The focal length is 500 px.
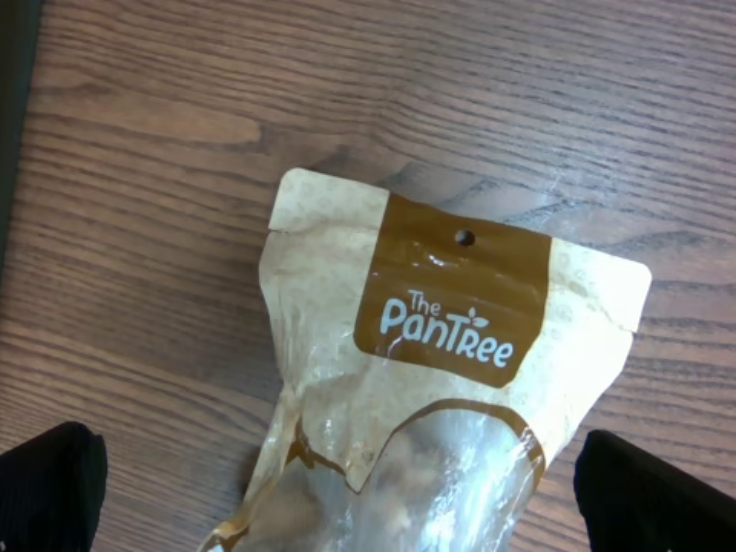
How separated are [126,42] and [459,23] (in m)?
0.146

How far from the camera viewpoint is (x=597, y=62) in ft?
0.668

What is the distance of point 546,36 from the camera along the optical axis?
20.4 centimetres

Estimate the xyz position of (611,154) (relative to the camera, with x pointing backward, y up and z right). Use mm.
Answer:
(-207, 49, 98)

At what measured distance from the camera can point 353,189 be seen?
0.204m

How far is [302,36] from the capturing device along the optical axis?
0.210 metres

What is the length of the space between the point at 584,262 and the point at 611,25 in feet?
0.309

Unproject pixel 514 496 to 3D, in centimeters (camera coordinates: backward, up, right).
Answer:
(-21.1, -9.2, 6.1)

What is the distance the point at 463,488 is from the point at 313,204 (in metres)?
0.131

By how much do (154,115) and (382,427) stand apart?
0.168 metres

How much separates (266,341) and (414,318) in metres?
0.079

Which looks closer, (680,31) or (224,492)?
(680,31)

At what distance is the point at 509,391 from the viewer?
198mm

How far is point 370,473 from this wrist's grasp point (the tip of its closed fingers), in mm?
106

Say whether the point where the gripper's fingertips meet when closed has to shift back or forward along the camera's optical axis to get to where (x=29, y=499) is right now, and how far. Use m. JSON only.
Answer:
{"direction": "back", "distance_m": 0.021}

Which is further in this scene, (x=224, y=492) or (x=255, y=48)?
(x=224, y=492)

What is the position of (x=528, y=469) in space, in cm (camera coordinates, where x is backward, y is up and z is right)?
(-21.1, -8.1, 6.6)

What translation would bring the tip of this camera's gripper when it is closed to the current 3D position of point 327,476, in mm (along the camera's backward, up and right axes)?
(-98, -44, -8)

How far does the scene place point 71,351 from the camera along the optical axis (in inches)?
9.26

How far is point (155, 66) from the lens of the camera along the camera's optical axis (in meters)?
0.216

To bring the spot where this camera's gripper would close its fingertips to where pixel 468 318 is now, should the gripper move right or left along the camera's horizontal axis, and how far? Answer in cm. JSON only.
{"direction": "right", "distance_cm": 4.4}

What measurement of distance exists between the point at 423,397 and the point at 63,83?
21.3cm

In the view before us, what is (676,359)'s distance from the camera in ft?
0.704

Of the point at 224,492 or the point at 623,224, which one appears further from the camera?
the point at 224,492

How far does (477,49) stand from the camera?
206 mm
